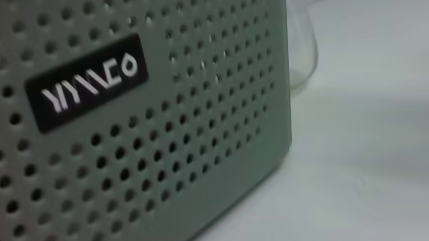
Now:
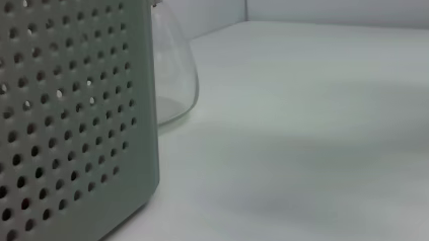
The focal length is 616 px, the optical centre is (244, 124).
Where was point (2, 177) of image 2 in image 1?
[172, 134]
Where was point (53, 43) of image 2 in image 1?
[209, 14]
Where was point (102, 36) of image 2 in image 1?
[247, 7]
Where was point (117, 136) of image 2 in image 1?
[258, 99]
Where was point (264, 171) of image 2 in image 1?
[389, 133]
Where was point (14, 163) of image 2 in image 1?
[181, 122]
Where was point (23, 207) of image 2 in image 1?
[188, 161]
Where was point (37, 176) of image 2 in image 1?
[197, 134]
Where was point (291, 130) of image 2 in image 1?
[412, 93]
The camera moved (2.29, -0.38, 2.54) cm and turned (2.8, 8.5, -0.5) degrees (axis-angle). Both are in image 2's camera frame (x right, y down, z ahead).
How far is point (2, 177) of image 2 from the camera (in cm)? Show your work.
Same point in image 1: (172, 134)
Lens distortion: small
Without the rotation = (172, 134) rotated by (-2.8, -8.5, 0.5) degrees = (77, 164)
Shift in x = 77 - 2 = 75 px
Pixels from centre = 77 - 244 = -167 px
Depth = (focal length * move right - pixels from centre * move ahead) / shift = (616 * 2.29 - (-167) * 2.54) / 75 = (1410.64 - (-424.18)) / 75 = 1834.82 / 75 = 24.5 cm
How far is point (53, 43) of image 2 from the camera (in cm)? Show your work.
Same point in image 1: (209, 14)
Lens distortion: small
Without the rotation = (209, 14) rotated by (-2.8, -8.5, 0.5) degrees = (117, 42)
Shift in x = 117 - 53 = 64 px
Pixels from centre = 117 - 244 = -127 px
Depth = (focal length * move right - pixels from centre * move ahead) / shift = (616 * 2.29 - (-127) * 2.54) / 64 = (1410.64 - (-322.58)) / 64 = 1733.22 / 64 = 27.1 cm
